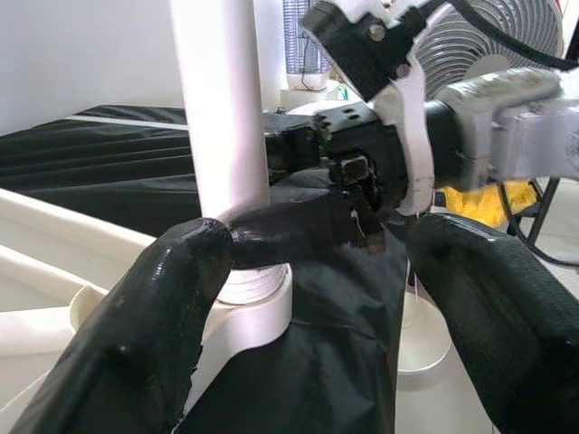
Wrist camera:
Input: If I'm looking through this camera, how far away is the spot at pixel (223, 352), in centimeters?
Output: 20.3 centimeters.
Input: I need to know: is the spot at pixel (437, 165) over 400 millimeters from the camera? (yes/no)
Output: No.
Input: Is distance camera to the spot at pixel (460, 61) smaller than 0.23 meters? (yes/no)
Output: No.
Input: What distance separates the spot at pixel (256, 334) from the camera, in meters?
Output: 0.214 meters.
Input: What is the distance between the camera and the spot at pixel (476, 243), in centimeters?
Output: 7.4 centimeters.
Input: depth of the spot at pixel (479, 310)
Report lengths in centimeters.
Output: 7.2 centimeters.
